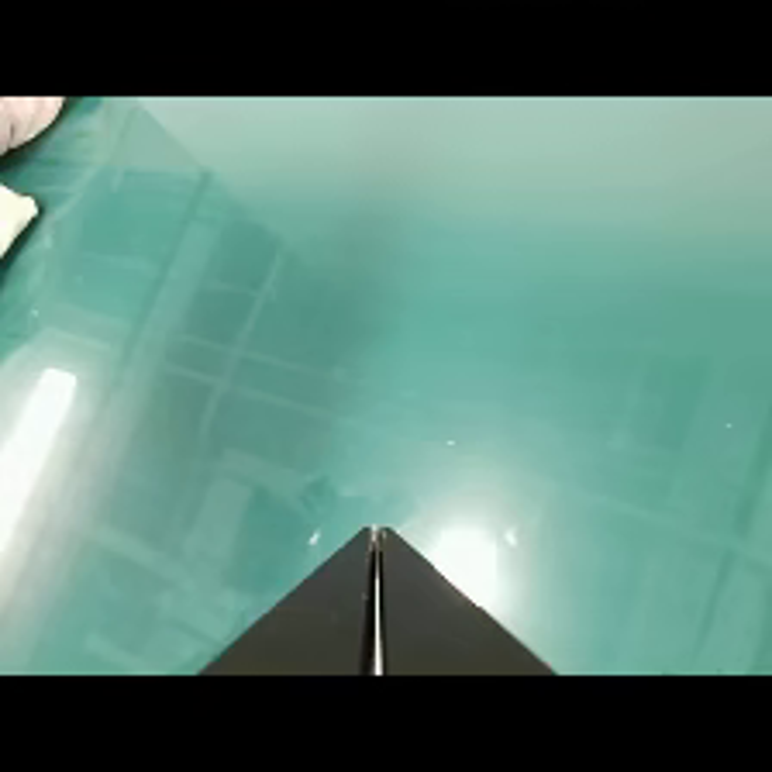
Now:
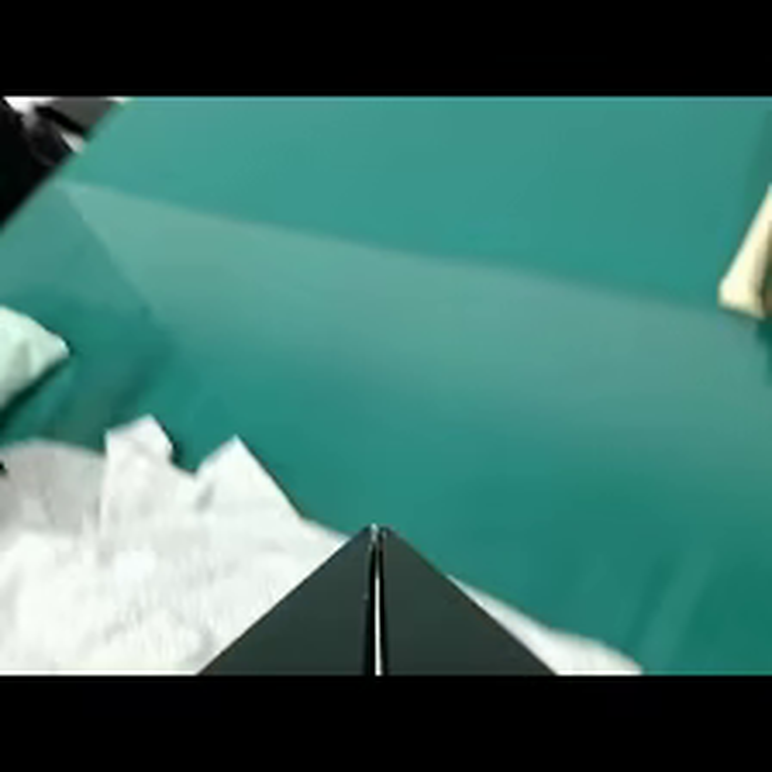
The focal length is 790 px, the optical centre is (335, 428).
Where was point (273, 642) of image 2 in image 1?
on the gripper
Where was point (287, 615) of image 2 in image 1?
on the gripper
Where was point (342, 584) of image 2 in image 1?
on the gripper
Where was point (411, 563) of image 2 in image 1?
on the gripper
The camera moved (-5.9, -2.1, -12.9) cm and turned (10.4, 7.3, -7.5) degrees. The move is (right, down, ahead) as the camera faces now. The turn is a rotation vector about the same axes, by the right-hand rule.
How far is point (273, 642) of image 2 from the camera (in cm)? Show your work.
Match in image 1: it moves with the camera, so can't triangulate
Estimated depth ≈ 11.4 cm
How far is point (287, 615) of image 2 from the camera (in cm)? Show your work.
Match in image 1: it moves with the camera, so can't triangulate
Estimated depth ≈ 12.4 cm
